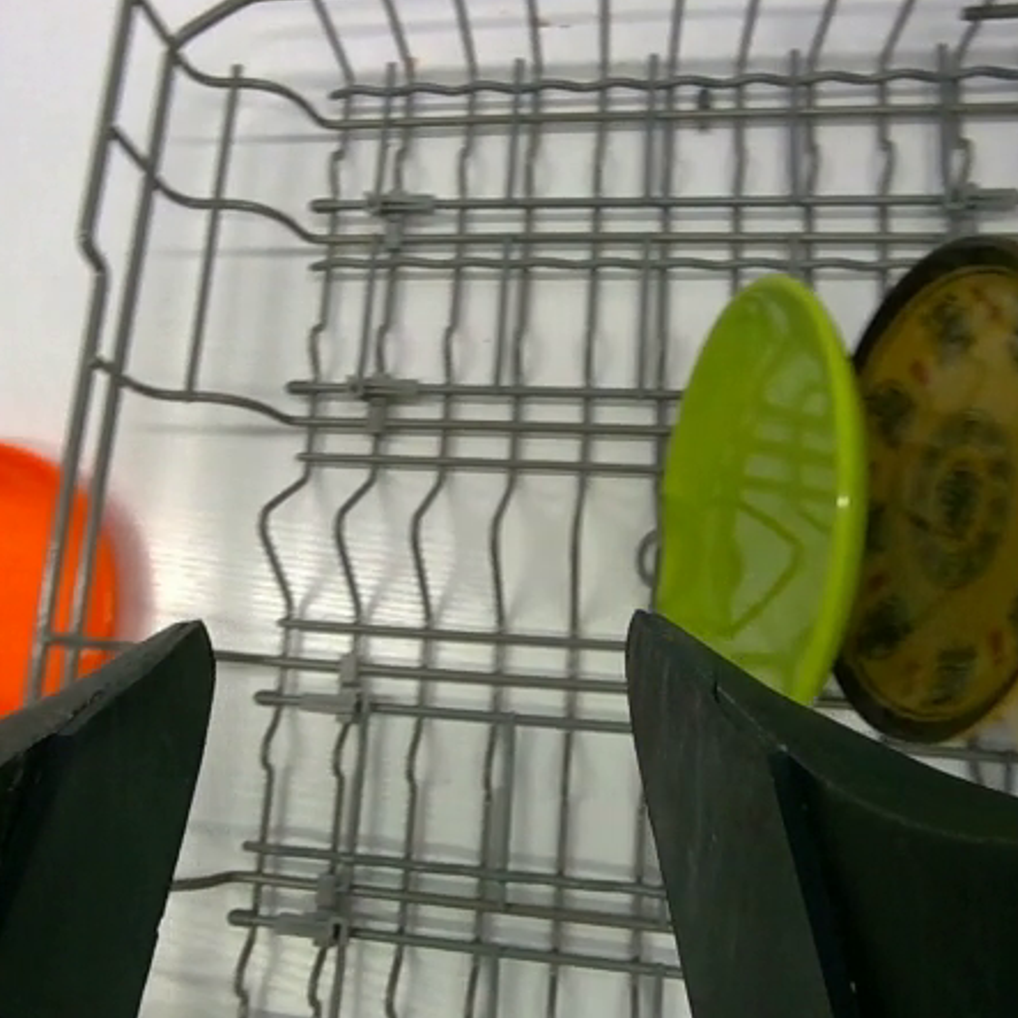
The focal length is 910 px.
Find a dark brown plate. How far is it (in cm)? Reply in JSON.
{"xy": [970, 490], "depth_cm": 26.5}
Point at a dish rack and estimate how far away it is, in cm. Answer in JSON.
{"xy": [378, 389], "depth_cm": 37.7}
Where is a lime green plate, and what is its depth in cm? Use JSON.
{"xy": [764, 525], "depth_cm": 26.3}
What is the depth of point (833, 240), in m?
0.360
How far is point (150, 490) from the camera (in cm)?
39.6
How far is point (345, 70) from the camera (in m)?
0.411
